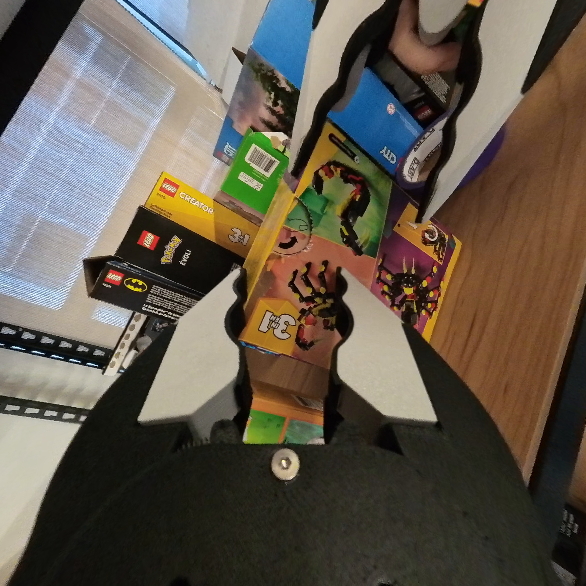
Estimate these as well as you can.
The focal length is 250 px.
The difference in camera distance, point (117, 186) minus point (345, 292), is 0.44 m.
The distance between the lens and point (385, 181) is 0.17 m.
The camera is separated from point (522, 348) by 0.15 m.
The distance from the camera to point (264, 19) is 0.22 m.
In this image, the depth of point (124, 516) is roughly 0.04 m.
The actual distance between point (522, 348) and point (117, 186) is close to 0.72 m.
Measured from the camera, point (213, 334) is 0.09 m away.
